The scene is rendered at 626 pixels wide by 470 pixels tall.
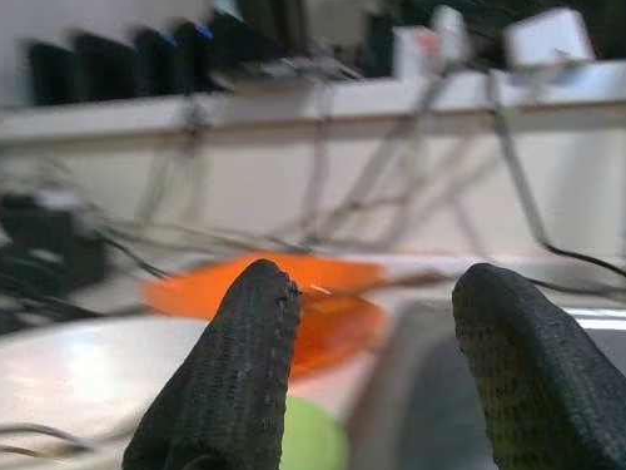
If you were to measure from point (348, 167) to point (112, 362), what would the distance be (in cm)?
41.7

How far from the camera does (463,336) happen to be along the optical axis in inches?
3.77

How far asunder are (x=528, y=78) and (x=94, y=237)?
577mm

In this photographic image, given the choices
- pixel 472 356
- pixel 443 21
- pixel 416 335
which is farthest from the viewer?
pixel 443 21

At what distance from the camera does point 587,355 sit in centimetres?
6.5

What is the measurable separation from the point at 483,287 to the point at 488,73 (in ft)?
1.66

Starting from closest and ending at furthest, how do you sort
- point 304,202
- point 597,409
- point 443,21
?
point 597,409 < point 443,21 < point 304,202

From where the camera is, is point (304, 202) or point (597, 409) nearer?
point (597, 409)

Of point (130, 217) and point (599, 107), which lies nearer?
point (599, 107)

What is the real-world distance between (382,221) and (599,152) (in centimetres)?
25.5

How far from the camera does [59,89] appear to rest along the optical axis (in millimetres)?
809

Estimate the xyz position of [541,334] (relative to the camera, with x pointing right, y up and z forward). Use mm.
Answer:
(32, -14, 69)

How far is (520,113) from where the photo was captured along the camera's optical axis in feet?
1.82

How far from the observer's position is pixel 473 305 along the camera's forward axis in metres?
0.09

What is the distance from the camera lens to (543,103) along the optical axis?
1.731 ft

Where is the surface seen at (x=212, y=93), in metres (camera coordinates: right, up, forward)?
(-0.125, 0.176, 0.646)

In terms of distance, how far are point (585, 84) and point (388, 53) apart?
233mm

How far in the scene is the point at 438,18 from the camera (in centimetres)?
56.7

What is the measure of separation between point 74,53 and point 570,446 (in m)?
0.86

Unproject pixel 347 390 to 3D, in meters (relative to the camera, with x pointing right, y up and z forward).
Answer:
(0.025, -0.113, 0.359)

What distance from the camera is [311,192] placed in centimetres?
64.8

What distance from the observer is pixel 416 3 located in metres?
0.60

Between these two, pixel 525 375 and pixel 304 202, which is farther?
pixel 304 202
